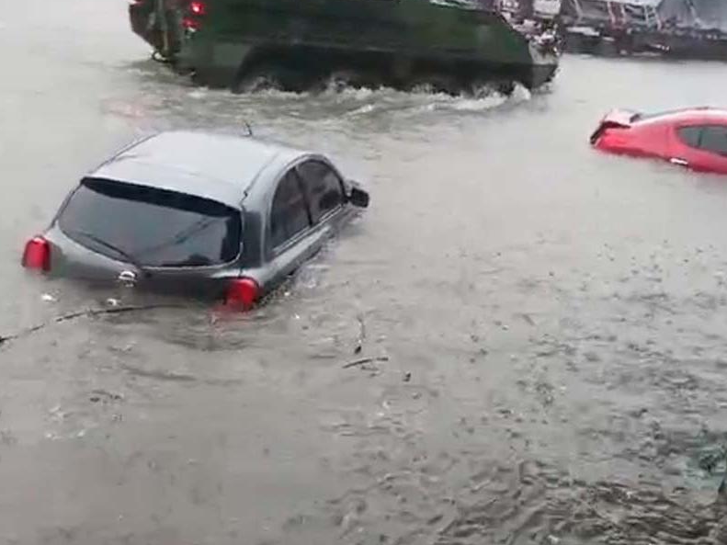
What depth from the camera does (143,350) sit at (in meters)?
6.93

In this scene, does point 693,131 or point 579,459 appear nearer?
point 579,459

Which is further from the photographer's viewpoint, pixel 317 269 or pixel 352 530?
pixel 317 269

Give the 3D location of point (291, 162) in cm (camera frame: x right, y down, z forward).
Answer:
(-49, -76, 789)

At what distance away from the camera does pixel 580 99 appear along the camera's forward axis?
19811 millimetres

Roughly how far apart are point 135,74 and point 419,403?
1067 cm

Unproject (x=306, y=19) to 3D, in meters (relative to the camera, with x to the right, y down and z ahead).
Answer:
(-0.76, -3.38, 15.23)

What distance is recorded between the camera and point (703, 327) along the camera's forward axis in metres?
8.65

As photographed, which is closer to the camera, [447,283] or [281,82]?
[447,283]

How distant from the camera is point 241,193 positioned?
7112 millimetres

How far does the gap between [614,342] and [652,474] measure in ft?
6.52

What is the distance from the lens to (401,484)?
19.5 ft

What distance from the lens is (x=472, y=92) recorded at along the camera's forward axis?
17.6 metres

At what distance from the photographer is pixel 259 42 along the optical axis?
14.9 metres

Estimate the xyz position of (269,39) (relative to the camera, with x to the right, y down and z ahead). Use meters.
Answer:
(-1.23, -3.06, 15.01)

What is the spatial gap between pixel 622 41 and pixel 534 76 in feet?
34.1

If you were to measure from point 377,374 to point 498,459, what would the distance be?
114 centimetres

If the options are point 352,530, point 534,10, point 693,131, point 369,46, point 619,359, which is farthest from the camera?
point 534,10

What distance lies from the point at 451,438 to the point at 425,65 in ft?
36.5

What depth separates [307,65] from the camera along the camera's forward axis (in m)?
15.6

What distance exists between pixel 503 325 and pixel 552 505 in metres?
2.46

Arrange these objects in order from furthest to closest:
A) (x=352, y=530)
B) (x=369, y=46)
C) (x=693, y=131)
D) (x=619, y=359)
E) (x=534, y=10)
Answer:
(x=534, y=10), (x=369, y=46), (x=693, y=131), (x=619, y=359), (x=352, y=530)

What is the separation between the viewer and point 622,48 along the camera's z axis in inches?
1092
